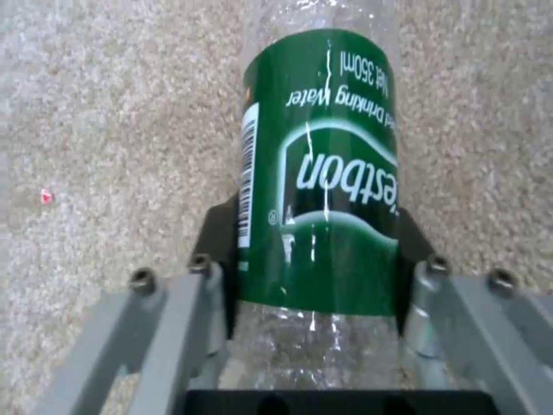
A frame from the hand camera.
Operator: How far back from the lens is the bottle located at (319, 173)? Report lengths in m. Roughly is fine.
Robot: 0.09 m.
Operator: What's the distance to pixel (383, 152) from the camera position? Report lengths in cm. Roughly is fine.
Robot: 9 cm.
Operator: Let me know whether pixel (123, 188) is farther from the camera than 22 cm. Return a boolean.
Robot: False
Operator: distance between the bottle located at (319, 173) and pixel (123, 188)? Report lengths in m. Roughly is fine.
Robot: 0.13 m.
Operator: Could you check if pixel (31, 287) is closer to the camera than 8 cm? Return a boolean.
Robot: False
